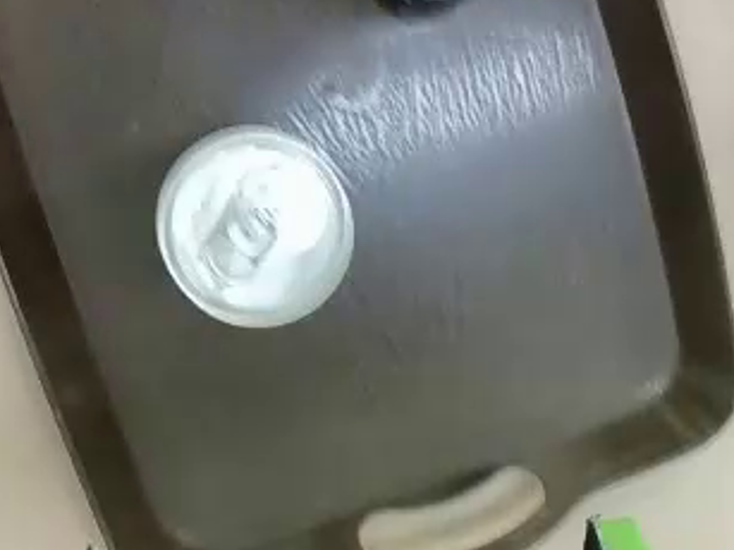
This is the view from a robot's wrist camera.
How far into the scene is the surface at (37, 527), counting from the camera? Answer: approx. 36.1 centimetres
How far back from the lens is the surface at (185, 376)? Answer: approx. 35.3 centimetres
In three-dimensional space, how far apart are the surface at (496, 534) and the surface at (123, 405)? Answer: approx. 17.0 centimetres
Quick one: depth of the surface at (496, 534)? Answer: approx. 36.6 centimetres
